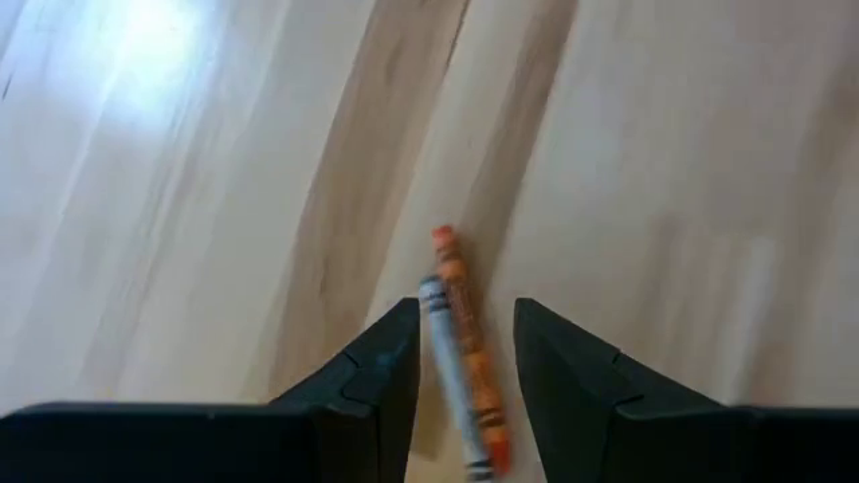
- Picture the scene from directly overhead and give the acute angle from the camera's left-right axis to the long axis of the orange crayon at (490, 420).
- 76 degrees
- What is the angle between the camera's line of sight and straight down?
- 16 degrees
